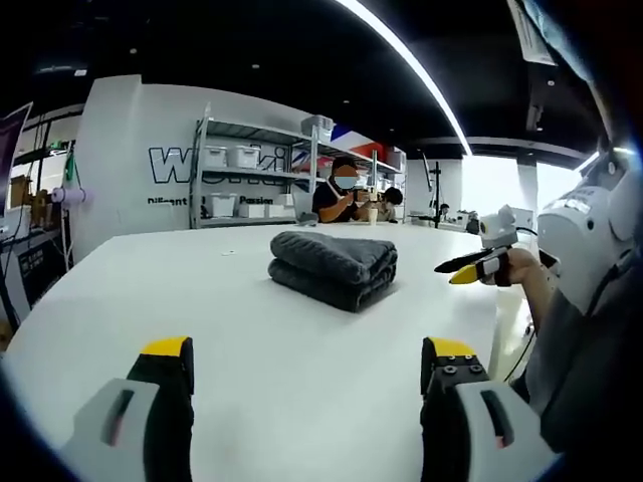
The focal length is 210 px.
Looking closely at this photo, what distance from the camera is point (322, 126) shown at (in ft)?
9.240

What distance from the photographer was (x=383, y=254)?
314mm

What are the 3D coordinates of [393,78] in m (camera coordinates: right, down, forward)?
(1.161, -2.429, 2.277)

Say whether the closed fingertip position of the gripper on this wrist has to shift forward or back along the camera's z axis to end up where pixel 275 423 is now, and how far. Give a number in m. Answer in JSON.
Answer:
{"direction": "back", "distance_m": 0.024}

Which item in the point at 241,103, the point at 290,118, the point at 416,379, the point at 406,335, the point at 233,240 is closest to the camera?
the point at 416,379

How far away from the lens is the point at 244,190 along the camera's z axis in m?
2.840

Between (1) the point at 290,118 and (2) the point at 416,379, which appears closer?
(2) the point at 416,379

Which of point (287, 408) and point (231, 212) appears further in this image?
point (231, 212)

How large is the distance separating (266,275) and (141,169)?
8.578ft

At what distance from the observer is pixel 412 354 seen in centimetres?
17.3

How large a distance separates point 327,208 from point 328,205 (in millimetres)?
143

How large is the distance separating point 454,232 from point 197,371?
180.2cm

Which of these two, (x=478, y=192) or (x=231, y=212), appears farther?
(x=478, y=192)

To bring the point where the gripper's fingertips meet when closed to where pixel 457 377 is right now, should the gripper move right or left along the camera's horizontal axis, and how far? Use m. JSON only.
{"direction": "right", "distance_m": 0.061}

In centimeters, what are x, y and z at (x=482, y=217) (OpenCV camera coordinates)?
(32.4, -4.9, 31.2)

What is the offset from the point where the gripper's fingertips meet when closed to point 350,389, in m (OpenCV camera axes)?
(0.030, 0.064, 0.012)

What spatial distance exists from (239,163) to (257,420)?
2.303 metres

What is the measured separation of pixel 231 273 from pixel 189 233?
2.024ft

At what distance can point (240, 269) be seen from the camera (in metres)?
0.414

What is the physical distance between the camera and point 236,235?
0.836m

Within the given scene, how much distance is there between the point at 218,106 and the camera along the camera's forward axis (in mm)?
2308

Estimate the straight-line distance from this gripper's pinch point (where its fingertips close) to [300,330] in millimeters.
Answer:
108

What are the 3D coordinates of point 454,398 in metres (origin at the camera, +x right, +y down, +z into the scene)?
(0.051, 0.056, 0.048)

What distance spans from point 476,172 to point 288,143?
5.242 meters

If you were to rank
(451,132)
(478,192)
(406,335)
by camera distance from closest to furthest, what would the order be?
(406,335) → (451,132) → (478,192)

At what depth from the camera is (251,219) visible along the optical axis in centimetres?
232.1

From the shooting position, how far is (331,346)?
19.3 cm
